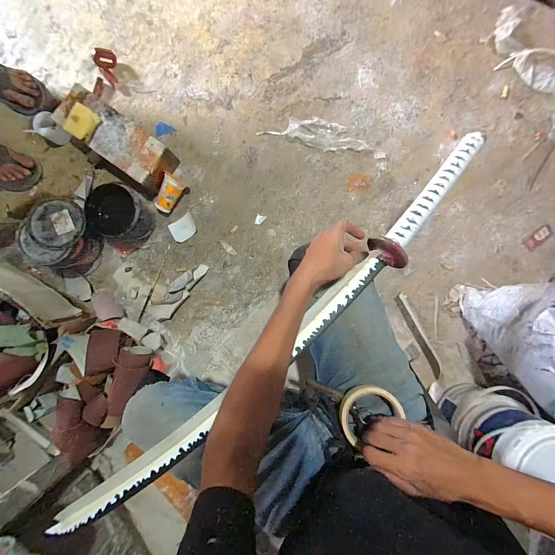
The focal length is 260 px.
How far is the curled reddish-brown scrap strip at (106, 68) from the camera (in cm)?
72.2
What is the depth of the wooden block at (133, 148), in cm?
68.7
